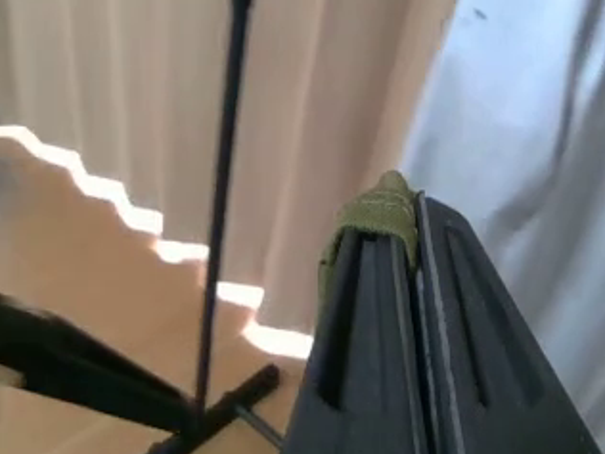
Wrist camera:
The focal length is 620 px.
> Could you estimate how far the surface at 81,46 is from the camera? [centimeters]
Roughly 122.3 centimeters from the viewpoint.
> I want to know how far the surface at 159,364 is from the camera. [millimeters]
It's 1146 millimeters away.
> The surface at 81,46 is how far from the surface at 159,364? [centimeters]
It's about 61.4 centimeters.
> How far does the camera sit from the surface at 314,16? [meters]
Around 0.890 meters.
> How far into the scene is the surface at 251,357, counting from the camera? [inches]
Roughly 46.1 inches.
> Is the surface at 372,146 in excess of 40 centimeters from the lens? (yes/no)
yes
